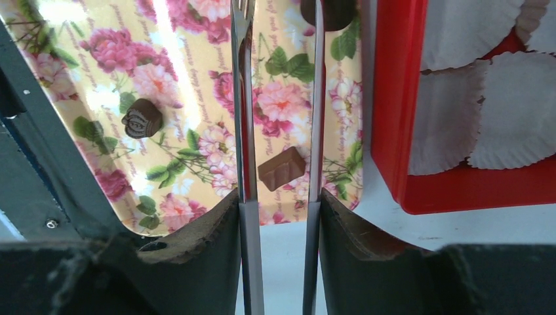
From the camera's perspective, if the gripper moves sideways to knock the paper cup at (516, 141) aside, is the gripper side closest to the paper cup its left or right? right
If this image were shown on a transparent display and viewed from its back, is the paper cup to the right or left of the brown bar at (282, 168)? left
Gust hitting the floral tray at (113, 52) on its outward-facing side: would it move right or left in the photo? right
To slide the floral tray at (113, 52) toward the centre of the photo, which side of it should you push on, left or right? left
